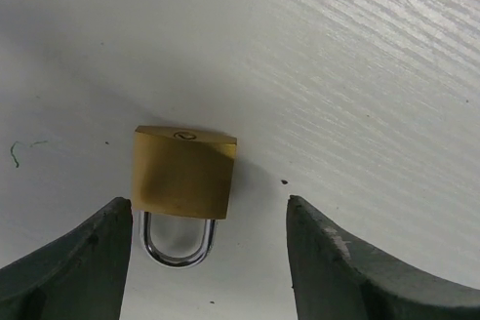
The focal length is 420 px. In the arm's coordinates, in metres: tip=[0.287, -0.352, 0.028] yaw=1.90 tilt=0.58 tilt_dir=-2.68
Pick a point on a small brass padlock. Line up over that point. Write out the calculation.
Small brass padlock: at (184, 158)
Spot straight below the gripper: (208, 198)
Error right in the image ≈ -0.009 m
Error up in the image ≈ 0.015 m
Image right, in the arm's axes = (cos(yaw), sin(yaw)) = (cos(1.90), sin(1.90)) = (-0.323, 0.946)
Image up, in the arm's axes = (-sin(yaw), cos(yaw)) = (-0.946, -0.323)
Move = error right × image right + error up × image up = -0.009 × (-0.323, 0.946) + 0.015 × (-0.946, -0.323) = (-0.011, -0.013) m
New position = tip + move = (0.287, -0.352) + (-0.011, -0.013) = (0.276, -0.365) m
Length of the move = √((-0.011)² + (-0.013)²) = 0.017 m
Lined up before moving (within 0.02 m)? 0.017 < 0.02, so yes
